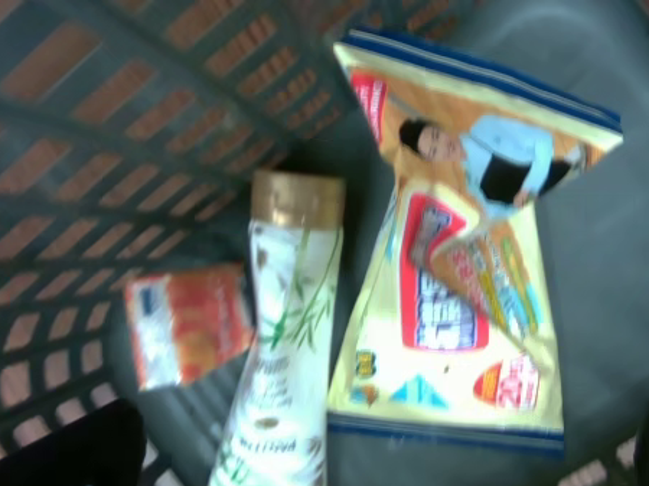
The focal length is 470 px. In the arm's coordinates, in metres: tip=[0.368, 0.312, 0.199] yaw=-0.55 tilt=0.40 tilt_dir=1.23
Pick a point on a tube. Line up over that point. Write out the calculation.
Tube: pixel (268, 469)
Where the gripper would land: (405, 311)
Error right in the picture ≈ -0.075 m
Error up in the picture ≈ -0.092 m
Picture right, in the arm's axes = (cos(yaw), sin(yaw)) = (cos(-0.55), sin(-0.55)) = (0.853, -0.523)
Picture up, in the arm's axes = (-sin(yaw), cos(yaw)) = (0.523, 0.853)
Move = error right * picture right + error up * picture up = -0.075 * (0.853, -0.523) + (-0.092) * (0.523, 0.853) = (-0.112, -0.039) m
Target = tip + move = (0.368, 0.312) + (-0.112, -0.039) = (0.256, 0.273) m
Length of the move = sqrt((-0.112)^2 + (-0.039)^2) = 0.119 m
Already lined up (within 0.02 m)? 0.119 >= 0.02, so no
